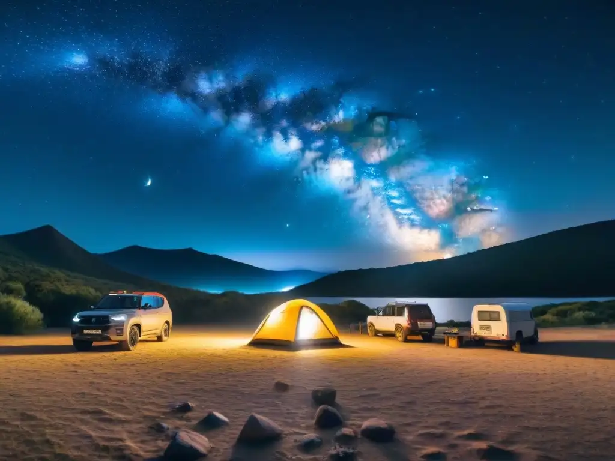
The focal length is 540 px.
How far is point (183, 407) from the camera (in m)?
9.109
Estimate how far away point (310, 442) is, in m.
7.320
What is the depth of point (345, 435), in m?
7.625
